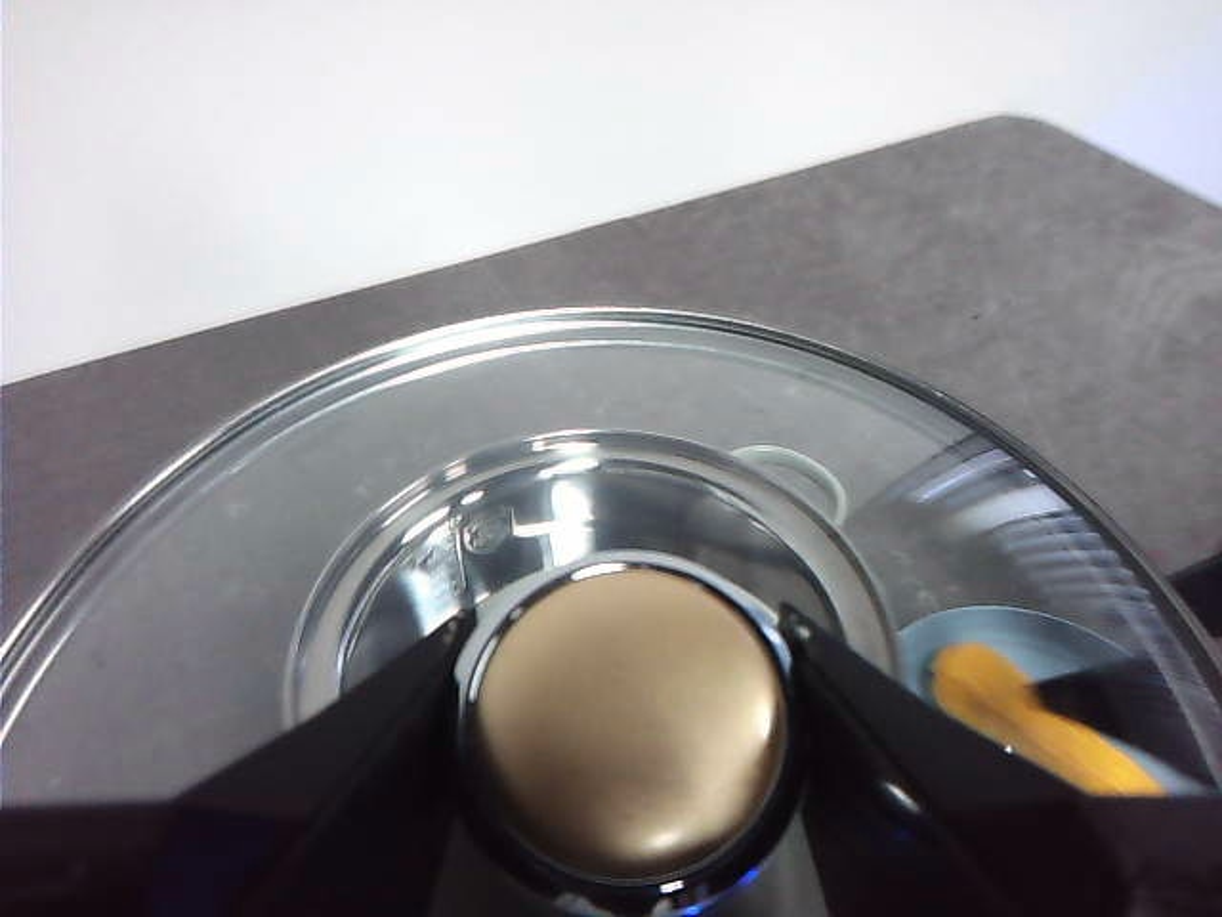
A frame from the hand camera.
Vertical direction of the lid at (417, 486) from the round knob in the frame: up
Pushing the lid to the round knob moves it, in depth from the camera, closer
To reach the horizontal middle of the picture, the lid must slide right.
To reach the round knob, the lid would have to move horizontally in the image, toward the right.
